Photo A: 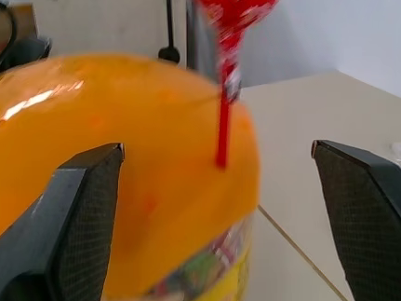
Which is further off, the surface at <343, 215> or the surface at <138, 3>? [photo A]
The surface at <138, 3>.
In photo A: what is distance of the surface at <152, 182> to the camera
4.3 inches.
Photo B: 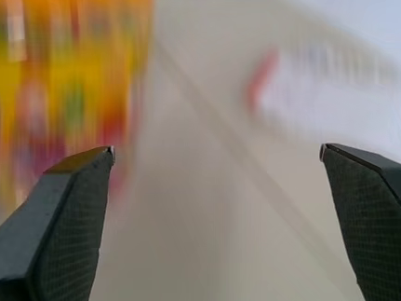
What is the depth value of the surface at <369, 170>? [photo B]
3.1 inches.
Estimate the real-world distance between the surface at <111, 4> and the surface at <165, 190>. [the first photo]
36.6 inches.
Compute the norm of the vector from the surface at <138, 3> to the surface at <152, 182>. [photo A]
36.8 inches.
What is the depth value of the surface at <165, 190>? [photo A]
4.3 inches.
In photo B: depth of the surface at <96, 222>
3.5 inches.
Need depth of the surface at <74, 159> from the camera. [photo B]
3.6 inches.
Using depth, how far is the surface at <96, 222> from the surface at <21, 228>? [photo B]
1.0 inches.
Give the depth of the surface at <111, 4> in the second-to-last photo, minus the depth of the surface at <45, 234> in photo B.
33.9 inches.
